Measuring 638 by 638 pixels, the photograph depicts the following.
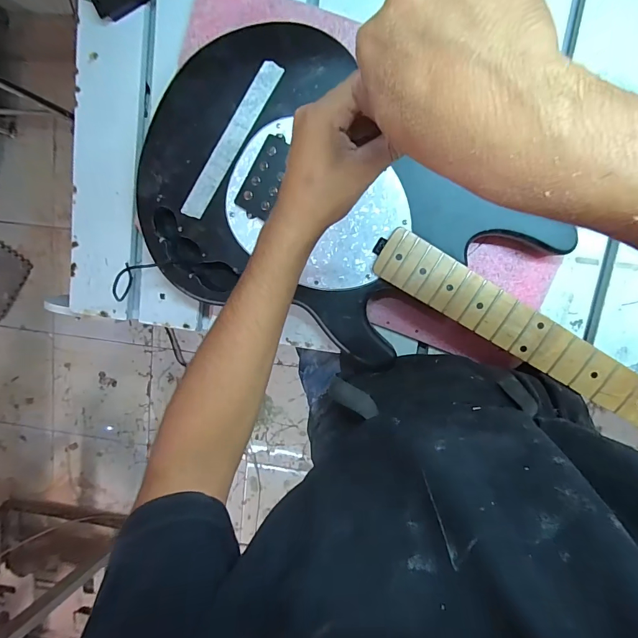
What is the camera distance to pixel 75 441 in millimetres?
1496

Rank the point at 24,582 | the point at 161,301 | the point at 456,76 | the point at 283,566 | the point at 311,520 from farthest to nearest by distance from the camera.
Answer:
the point at 24,582, the point at 161,301, the point at 311,520, the point at 283,566, the point at 456,76

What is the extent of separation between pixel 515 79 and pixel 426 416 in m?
0.271

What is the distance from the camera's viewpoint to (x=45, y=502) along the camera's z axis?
1.540m

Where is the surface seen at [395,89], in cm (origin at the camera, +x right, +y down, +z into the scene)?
(3.7, -10.9, 17.7)

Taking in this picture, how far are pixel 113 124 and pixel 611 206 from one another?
0.567 metres

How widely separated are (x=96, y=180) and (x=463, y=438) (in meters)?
0.548

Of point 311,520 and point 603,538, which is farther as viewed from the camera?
point 311,520

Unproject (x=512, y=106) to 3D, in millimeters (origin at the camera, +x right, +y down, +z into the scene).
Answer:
(78, -86, 150)

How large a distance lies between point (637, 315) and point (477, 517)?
1.372 ft

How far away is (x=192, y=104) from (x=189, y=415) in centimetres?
35.5

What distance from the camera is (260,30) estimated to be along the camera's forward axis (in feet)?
1.359

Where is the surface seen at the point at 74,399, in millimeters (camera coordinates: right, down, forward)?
(-957, 314, 1487)

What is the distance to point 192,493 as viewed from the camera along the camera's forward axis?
0.280 meters

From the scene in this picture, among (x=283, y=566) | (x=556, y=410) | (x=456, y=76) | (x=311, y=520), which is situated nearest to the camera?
(x=456, y=76)

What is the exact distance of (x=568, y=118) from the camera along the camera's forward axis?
0.145m

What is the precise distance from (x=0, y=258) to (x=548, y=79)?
176.2cm

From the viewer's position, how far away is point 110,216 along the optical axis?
523 millimetres

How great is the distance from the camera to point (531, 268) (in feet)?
1.549

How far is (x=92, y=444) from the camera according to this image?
150.2cm

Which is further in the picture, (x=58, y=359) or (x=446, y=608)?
(x=58, y=359)

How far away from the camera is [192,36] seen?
0.461m
